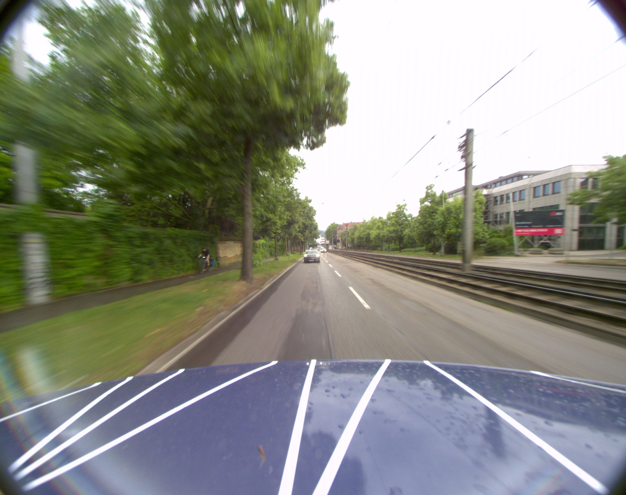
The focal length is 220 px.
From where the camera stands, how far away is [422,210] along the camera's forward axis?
35.6 m

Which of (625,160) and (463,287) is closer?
(463,287)

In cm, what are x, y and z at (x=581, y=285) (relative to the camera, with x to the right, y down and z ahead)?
(1036, 136, 852)

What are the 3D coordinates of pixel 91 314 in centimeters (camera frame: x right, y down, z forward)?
(-547, 158, 541)

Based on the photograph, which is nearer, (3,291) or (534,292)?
(3,291)

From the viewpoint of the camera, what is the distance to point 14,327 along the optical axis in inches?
181

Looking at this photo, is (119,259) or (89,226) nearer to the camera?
(89,226)

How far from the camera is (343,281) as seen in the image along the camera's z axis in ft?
34.9

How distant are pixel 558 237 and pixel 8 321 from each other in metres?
42.7

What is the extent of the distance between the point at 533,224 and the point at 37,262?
4155 cm

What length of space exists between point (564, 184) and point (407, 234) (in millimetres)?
22225

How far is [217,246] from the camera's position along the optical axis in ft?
56.4

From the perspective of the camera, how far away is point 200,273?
13211 mm

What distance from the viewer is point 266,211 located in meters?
15.6

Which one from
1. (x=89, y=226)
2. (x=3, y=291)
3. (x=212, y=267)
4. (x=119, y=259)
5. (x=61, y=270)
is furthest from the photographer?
(x=212, y=267)

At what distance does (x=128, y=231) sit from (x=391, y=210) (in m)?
59.9

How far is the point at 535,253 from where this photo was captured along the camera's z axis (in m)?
27.5

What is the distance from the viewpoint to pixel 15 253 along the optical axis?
5.65 meters

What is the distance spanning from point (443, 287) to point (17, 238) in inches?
489

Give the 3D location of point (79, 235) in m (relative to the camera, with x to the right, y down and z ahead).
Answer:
(-7.70, -0.48, 7.21)

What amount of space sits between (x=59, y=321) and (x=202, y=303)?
9.23 ft

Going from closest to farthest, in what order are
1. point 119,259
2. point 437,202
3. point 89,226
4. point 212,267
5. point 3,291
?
point 3,291, point 89,226, point 119,259, point 212,267, point 437,202

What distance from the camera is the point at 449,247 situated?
39.6m
